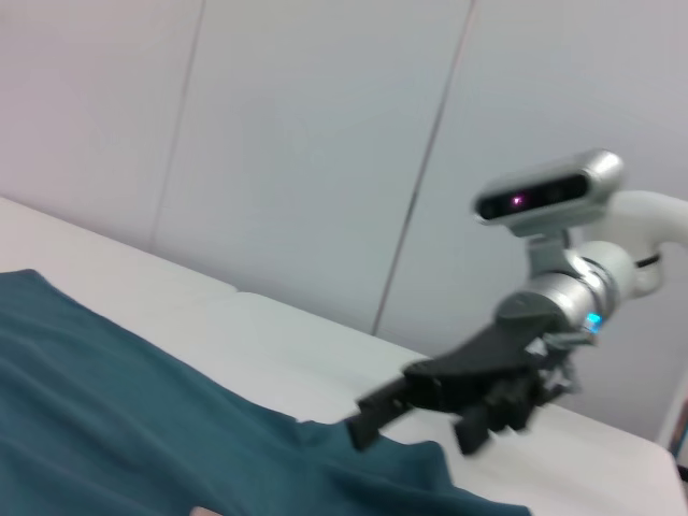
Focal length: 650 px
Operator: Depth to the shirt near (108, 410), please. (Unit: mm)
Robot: 474 millimeters, roughly.
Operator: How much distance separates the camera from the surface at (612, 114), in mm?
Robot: It's roughly 801 millimeters from the lens.
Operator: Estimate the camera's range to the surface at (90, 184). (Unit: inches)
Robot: That's 41.0 inches.
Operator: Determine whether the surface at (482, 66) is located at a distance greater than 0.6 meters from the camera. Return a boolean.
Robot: True
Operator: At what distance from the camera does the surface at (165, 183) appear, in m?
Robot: I'd estimate 1.004 meters.
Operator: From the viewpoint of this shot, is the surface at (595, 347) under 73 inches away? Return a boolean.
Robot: True
